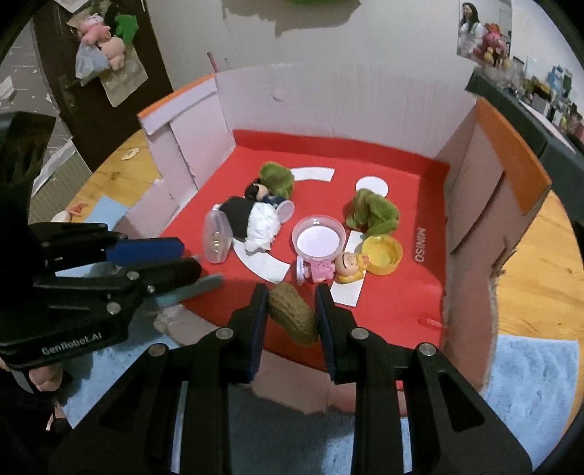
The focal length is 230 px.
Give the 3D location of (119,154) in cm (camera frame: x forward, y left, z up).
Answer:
(38.7, 39.7, 18.5)

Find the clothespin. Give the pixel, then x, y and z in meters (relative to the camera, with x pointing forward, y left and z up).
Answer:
(197, 289), at (0.137, 0.061, -0.037)

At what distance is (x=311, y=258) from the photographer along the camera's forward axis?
160 mm

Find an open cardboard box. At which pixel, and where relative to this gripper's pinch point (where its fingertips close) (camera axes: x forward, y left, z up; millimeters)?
[329,102], offset (59, -36, 162)

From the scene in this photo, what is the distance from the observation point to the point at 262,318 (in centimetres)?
9.3

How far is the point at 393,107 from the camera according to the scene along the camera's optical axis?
6.40 inches

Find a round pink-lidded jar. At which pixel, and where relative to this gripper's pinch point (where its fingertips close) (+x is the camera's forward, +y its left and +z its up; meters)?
[319,239], offset (0.044, -0.022, 0.032)

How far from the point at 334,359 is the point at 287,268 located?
9.9 centimetres

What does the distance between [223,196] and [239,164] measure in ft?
0.177

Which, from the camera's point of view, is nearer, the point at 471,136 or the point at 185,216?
the point at 471,136

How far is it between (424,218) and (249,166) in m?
0.190

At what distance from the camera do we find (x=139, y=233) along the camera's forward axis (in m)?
0.176

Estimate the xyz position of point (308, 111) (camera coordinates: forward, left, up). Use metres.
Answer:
(0.203, -0.018, 0.124)

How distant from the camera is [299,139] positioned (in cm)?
23.0

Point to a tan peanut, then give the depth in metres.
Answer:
[294,314], 0.100 metres

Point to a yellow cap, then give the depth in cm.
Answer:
[381,254], 15.1 cm

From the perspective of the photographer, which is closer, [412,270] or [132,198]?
[412,270]

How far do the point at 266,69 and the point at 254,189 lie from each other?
0.415ft

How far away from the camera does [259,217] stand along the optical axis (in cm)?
16.4

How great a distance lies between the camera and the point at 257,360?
0.074m

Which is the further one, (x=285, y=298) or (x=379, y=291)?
(x=379, y=291)

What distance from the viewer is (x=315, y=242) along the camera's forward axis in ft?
0.565

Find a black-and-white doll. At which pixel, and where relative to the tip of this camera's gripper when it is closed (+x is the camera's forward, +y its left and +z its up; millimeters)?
(252, 216), offset (37, 29, 50)
